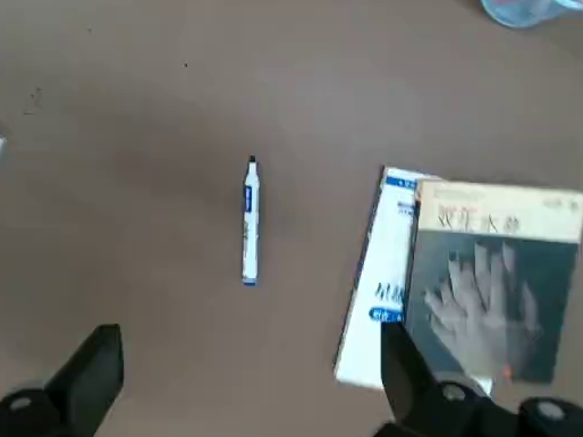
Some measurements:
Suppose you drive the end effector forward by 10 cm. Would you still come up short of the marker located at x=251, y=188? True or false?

true

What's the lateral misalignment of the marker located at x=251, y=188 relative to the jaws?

Looks like 0.9 in left.

